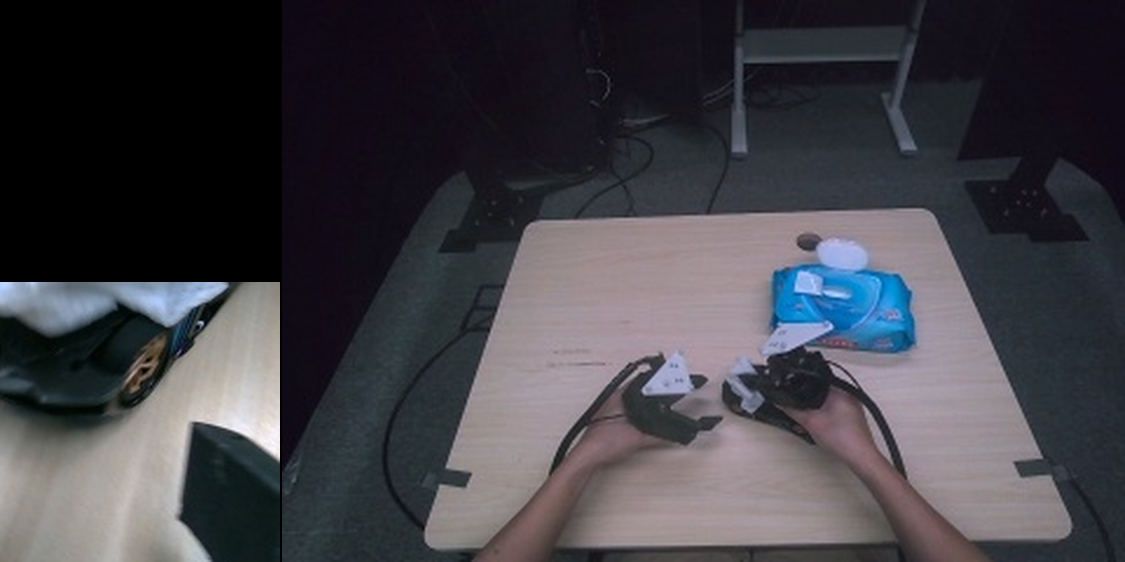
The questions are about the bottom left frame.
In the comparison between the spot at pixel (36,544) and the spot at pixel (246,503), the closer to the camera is the spot at pixel (246,503).
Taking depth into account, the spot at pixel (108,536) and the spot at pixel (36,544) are 2 centimetres apart.
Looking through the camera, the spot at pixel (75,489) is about 12 centimetres away.
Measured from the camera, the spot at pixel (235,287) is 18 centimetres away.
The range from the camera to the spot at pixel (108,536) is 12 centimetres.
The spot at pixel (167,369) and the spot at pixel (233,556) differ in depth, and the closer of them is the spot at pixel (233,556).
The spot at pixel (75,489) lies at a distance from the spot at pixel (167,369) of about 5 centimetres.
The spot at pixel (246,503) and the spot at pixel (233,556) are 1 centimetre apart.
